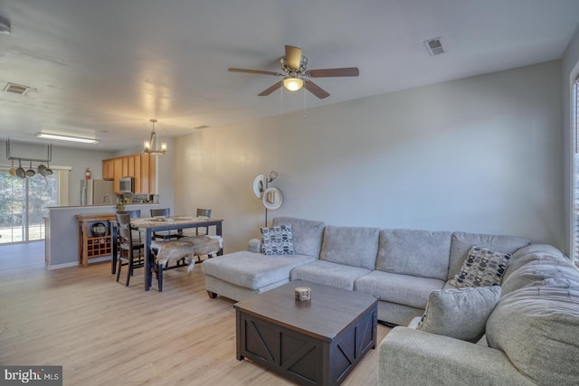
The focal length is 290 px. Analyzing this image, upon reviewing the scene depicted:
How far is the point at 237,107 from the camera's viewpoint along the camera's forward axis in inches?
177

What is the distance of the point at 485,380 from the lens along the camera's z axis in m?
1.20

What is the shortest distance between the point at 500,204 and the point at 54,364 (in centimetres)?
444

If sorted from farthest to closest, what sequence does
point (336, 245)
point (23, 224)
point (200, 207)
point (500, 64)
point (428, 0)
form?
point (23, 224)
point (200, 207)
point (336, 245)
point (500, 64)
point (428, 0)

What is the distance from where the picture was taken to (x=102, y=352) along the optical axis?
98.3 inches

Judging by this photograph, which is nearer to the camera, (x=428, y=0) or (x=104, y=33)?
(x=428, y=0)

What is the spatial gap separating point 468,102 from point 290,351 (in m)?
3.20

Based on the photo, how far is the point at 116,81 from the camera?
10.9ft

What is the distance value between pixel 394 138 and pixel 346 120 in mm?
765

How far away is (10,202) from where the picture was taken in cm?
746

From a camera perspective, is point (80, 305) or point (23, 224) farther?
point (23, 224)

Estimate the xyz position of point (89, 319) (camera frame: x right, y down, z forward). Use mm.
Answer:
(-2163, 1367, 3115)

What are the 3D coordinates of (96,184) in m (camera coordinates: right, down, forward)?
(-5.39, -0.23, 8.05)

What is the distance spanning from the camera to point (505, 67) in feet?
9.91

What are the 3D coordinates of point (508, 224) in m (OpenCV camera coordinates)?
(2.35, 0.34, 3.09)

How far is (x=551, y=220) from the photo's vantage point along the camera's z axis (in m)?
2.89

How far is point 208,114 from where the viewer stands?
16.1 feet

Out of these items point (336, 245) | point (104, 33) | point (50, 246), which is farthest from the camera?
point (50, 246)

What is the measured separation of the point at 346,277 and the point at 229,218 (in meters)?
3.24

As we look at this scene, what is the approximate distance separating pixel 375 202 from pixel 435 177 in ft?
2.62

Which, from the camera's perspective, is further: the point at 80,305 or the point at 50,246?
the point at 50,246

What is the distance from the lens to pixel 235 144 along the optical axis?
5.68 metres

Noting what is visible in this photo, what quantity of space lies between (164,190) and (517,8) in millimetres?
6847
